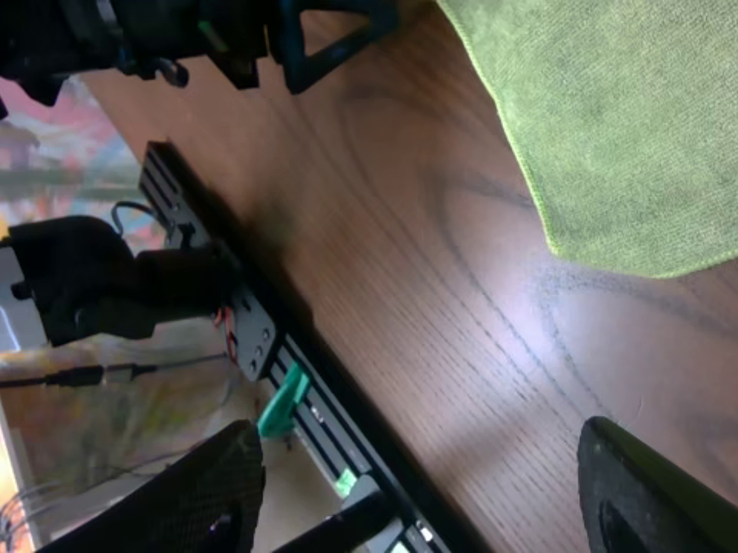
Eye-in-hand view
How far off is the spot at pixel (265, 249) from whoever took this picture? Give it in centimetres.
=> Looks like 45.5 centimetres.
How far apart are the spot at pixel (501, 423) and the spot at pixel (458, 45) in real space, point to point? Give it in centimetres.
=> ~22.5 centimetres
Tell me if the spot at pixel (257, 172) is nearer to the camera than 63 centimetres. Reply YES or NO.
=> YES
